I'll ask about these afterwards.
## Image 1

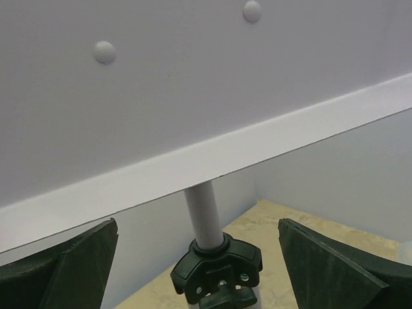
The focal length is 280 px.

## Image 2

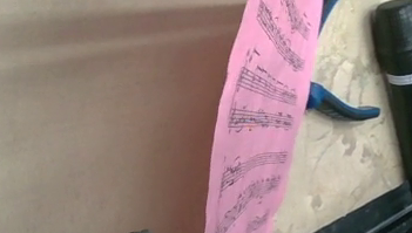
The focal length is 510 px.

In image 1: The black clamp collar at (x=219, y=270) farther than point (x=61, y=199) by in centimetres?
6.1 cm.
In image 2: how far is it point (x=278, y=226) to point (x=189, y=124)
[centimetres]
11.3 cm.
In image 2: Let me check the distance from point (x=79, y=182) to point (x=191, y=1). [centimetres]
12.7 cm.
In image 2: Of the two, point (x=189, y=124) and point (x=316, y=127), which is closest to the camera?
Point (x=189, y=124).
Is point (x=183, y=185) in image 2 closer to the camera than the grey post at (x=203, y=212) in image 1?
No.
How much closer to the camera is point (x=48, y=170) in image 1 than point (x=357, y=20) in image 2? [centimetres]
31.8 cm.
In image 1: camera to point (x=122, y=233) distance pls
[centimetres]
61.0 cm.
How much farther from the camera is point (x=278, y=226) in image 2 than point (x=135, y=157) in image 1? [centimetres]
24.9 cm.
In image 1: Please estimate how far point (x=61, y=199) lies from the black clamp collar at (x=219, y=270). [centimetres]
10.6 cm.
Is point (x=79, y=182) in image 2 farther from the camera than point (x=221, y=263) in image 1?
Yes.
